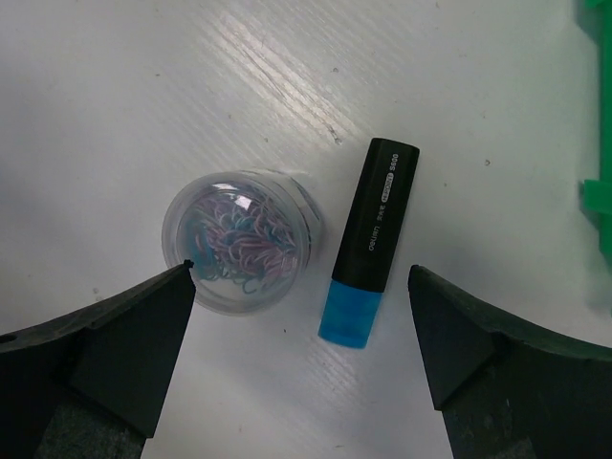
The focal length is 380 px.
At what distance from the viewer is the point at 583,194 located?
0.182 metres

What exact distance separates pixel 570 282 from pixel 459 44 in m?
0.132

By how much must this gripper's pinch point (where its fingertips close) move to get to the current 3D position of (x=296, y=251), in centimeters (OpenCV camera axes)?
(-0.1, -1.0, -0.3)

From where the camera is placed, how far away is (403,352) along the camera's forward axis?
0.669 feet

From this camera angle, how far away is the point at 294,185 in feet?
0.630

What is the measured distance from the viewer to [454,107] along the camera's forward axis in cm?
18.1

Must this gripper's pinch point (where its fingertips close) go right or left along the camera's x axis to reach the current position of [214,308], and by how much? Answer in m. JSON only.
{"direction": "left", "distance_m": 0.036}

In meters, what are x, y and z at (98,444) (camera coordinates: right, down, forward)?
(-0.050, 0.051, 0.086)

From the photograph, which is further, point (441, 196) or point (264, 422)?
point (264, 422)

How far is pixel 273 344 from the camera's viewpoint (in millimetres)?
209

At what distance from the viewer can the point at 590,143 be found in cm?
17.9

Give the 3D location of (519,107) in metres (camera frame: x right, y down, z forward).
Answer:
(0.099, -0.057, 0.179)

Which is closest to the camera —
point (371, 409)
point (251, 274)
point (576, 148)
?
point (251, 274)

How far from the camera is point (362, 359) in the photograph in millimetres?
206

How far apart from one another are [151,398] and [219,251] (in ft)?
0.210

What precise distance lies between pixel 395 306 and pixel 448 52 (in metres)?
0.129

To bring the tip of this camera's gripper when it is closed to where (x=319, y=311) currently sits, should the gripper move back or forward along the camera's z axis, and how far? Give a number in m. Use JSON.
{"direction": "forward", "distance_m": 0.054}

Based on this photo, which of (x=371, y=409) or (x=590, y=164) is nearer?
(x=590, y=164)

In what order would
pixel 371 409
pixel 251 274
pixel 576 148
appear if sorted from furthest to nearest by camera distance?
1. pixel 371 409
2. pixel 576 148
3. pixel 251 274

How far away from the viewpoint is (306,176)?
0.192 meters

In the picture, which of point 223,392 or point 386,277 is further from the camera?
point 223,392

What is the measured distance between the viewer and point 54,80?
19.3 centimetres

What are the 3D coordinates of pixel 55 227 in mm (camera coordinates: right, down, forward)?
(-144, 0, 206)

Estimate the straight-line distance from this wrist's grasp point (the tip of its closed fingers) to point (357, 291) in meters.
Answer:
0.046

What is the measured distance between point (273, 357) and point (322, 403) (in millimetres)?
39

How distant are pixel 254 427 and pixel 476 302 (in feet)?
0.559

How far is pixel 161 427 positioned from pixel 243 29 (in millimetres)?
229
